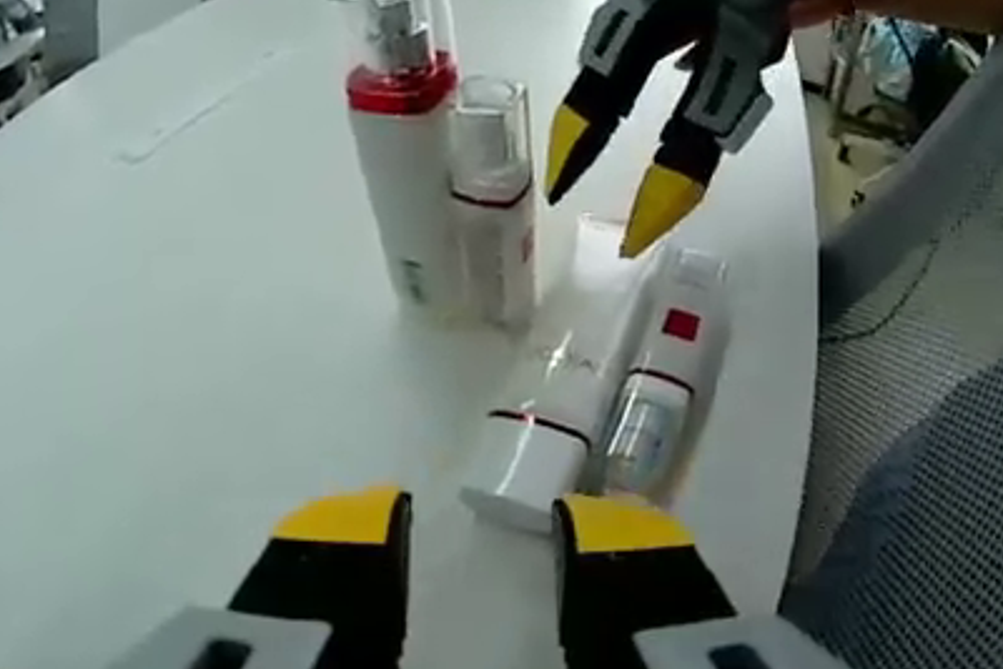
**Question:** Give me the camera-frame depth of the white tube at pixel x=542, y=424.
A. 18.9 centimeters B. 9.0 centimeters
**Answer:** A

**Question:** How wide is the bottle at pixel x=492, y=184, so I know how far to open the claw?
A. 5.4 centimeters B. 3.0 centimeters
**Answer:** B

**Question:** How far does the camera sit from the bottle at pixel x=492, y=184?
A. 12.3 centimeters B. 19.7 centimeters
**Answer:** B

